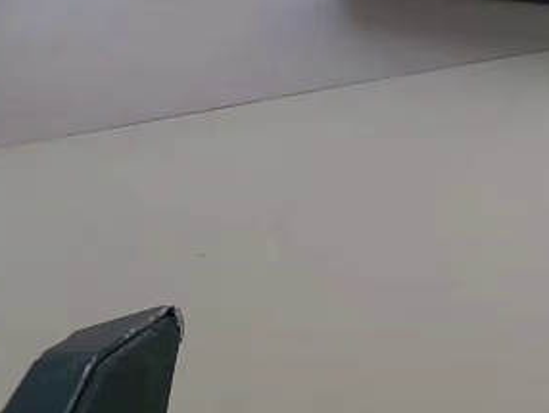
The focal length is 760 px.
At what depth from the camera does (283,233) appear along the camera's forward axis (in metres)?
0.20

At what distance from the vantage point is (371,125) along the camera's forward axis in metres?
0.23

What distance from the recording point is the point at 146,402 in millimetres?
92

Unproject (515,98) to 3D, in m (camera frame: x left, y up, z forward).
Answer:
(-0.074, 0.033, 0.230)

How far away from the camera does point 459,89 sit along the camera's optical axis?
0.24 metres

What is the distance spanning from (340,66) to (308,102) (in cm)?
2.3

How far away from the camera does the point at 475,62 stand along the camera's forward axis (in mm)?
250

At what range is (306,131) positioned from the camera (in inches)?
9.09

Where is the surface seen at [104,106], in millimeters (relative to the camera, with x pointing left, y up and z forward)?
(54, 31, 257)

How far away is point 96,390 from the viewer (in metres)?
0.08

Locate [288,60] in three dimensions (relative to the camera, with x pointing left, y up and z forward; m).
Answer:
(-0.006, 0.049, 0.265)

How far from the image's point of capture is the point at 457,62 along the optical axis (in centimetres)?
25.1

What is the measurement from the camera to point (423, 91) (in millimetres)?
240

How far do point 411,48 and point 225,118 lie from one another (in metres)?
0.07
